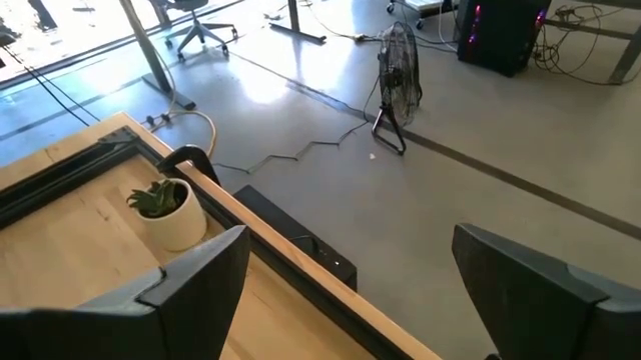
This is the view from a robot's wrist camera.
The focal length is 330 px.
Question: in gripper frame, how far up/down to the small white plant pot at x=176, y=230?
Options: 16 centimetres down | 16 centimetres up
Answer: 16 centimetres down

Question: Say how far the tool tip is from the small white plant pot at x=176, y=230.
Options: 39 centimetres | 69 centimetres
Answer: 39 centimetres

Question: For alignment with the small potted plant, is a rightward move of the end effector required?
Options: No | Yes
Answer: No

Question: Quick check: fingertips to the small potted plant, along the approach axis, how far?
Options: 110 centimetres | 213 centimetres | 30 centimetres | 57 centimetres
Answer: 30 centimetres

